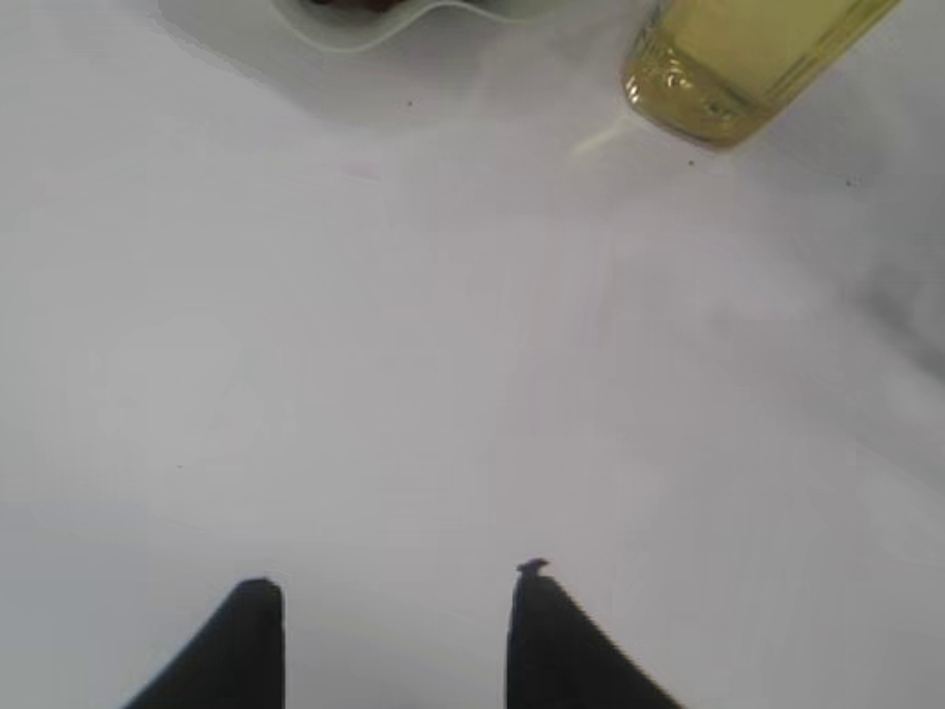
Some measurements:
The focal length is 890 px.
The separation between the fingertips and the bottle at x=716, y=64 measures 28.9 centimeters.
